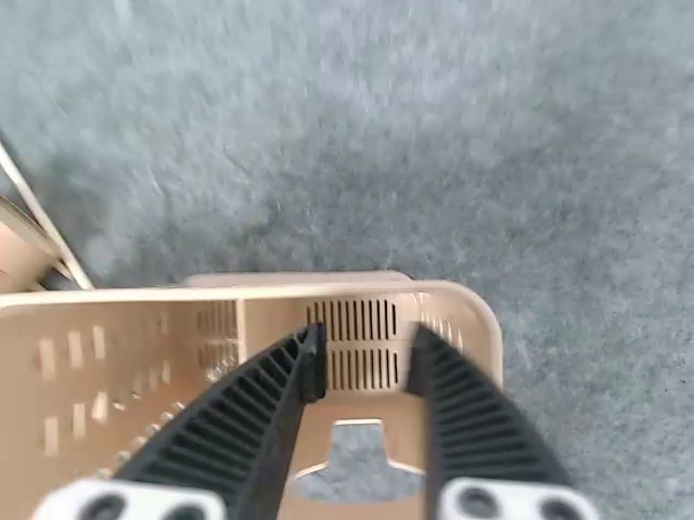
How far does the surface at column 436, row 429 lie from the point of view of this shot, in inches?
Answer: 3.7 in
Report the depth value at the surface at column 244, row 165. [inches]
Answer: 11.6 in
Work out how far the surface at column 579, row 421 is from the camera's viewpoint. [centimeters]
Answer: 28.3 cm
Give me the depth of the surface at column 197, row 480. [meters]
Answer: 0.082 m
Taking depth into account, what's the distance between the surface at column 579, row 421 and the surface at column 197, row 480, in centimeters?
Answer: 26.2 cm
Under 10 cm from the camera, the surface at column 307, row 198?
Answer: No
